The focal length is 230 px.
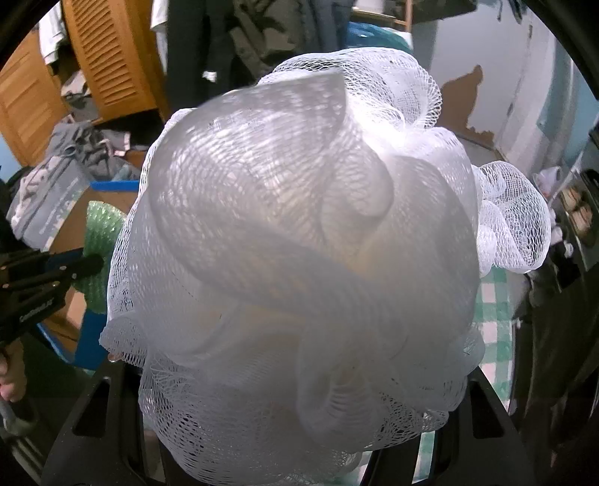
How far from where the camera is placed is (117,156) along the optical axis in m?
0.800

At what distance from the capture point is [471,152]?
106.8cm

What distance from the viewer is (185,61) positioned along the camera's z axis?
394 millimetres

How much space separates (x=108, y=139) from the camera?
0.735 m

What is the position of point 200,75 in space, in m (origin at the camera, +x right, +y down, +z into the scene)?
(-0.216, -0.402, 0.418)

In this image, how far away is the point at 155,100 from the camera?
1.809ft

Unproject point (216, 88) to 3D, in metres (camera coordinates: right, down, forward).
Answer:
(-0.179, -0.373, 0.451)

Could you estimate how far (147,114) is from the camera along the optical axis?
81.3cm

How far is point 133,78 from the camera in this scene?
47.6 centimetres

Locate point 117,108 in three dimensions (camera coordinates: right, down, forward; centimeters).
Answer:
(-66.6, -51.5, 58.8)

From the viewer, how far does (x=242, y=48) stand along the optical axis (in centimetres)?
37.1

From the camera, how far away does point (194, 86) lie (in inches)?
17.38
